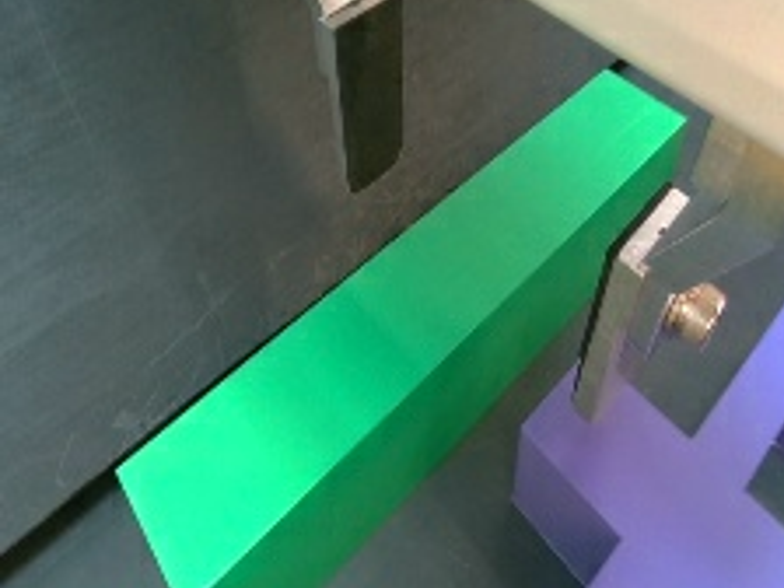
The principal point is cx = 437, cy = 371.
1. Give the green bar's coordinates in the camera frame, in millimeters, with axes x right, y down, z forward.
(-44, 23, 129)
